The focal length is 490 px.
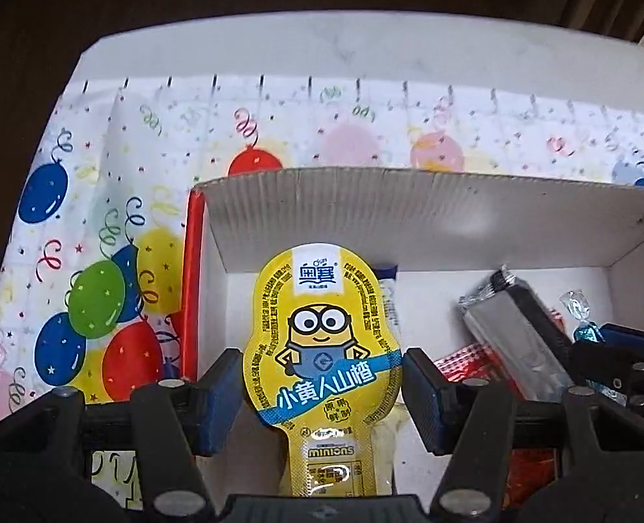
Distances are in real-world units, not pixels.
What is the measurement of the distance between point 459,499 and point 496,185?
189mm

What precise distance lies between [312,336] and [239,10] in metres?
1.515

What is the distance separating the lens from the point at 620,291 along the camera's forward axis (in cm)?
30.1

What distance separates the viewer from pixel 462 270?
31.5 cm

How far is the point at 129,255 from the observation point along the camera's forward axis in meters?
0.306

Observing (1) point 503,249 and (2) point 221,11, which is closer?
(1) point 503,249

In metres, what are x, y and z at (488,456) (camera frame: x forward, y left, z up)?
(0.074, -0.028, -0.033)

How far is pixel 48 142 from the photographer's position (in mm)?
341

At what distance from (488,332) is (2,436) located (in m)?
0.252

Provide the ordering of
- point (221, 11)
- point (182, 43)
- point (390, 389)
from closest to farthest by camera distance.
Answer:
1. point (390, 389)
2. point (182, 43)
3. point (221, 11)

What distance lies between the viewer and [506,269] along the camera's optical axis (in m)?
0.311

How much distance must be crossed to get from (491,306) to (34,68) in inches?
62.95

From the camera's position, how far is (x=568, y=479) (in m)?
0.062

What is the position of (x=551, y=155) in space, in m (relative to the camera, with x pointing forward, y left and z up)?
(0.357, -0.186, 0.085)

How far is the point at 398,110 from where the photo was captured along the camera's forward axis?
364 mm

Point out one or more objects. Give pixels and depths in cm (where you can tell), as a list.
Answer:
- candy (583,331)
- yellow Minion snack pack (323,350): 15.6 cm
- balloon-print birthday cloth (101,292): 29.8 cm
- white table (394,51): 38.9 cm
- red-edged cardboard box (433,214): 24.9 cm
- silver packet (518,337): 26.4 cm

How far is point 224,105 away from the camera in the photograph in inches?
14.10

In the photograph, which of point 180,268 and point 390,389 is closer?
point 390,389
